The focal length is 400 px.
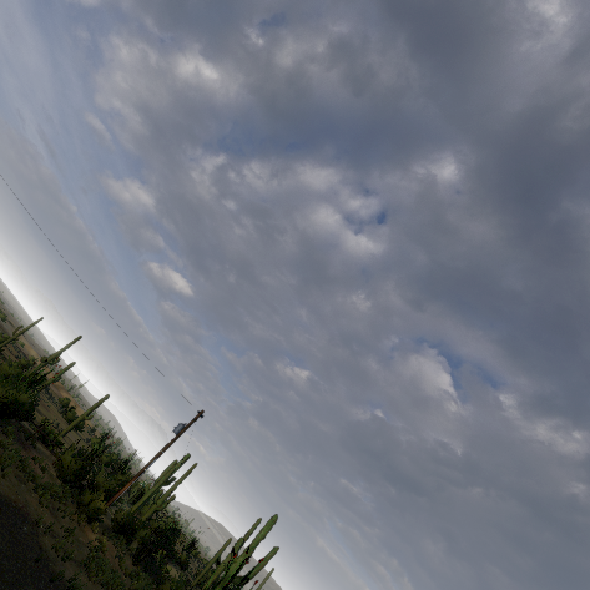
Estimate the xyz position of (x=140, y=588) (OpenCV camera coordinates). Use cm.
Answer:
(-776, 1437, 1962)

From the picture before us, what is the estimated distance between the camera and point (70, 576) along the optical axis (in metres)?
13.4

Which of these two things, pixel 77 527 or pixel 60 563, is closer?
pixel 60 563

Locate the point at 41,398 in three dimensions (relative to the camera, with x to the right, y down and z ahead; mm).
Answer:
(-36121, 14579, 53643)

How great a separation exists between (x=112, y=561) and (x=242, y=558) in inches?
294

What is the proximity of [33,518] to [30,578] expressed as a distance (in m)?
4.36

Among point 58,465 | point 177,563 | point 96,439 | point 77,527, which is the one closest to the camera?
point 77,527

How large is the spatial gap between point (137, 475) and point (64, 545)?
25.3 ft

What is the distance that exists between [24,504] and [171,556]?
38138mm

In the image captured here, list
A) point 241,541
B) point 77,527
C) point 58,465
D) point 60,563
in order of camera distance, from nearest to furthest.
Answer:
point 60,563, point 77,527, point 58,465, point 241,541

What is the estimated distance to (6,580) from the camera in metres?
9.12

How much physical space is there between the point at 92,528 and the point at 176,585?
5833 millimetres

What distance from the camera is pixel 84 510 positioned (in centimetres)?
1981

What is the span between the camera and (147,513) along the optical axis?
107 ft

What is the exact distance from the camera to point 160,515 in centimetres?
7773

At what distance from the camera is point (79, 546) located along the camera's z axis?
54.4 feet

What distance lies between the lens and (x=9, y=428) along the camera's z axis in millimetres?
18057

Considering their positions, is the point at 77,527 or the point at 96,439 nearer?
the point at 77,527

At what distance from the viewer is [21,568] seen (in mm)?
10396

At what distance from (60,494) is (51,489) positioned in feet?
2.09

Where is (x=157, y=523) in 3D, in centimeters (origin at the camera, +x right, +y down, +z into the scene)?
(-1654, 2682, 4690)

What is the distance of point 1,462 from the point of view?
1455 centimetres

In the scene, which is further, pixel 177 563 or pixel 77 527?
pixel 177 563
